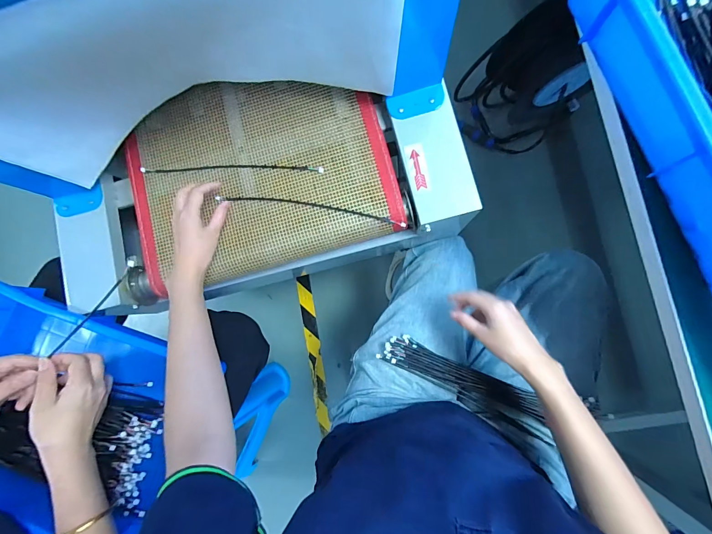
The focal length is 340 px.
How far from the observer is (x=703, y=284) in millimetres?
300

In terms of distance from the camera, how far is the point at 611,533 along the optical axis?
0.312 m

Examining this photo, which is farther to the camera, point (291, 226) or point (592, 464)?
point (291, 226)

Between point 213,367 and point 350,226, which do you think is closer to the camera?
point 213,367

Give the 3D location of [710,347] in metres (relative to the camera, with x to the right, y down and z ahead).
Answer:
(0.316, 0.072, 0.298)

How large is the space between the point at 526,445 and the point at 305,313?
0.721 metres

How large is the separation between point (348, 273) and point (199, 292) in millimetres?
656

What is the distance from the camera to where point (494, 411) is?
48.1 centimetres

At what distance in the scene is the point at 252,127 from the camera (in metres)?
0.515

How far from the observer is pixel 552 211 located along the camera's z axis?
1007 mm

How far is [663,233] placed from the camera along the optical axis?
30.8cm

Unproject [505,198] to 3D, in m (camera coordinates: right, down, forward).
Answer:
(0.467, -0.214, 1.047)

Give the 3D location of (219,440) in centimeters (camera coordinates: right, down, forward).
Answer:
(-14.1, 18.0, 34.7)

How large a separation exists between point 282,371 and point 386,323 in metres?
0.580

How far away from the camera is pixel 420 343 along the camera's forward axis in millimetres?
528

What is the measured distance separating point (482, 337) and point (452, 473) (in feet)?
0.534

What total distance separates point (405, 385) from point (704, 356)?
33.4 cm

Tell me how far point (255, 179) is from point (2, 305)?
47.7cm

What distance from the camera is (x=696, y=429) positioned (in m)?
0.300

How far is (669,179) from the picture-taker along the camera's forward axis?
295 mm

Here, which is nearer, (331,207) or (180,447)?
(180,447)

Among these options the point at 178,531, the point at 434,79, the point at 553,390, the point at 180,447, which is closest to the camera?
the point at 178,531

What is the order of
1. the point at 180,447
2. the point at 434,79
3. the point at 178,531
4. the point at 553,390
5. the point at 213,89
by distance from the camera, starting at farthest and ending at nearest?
the point at 213,89 → the point at 434,79 → the point at 553,390 → the point at 180,447 → the point at 178,531
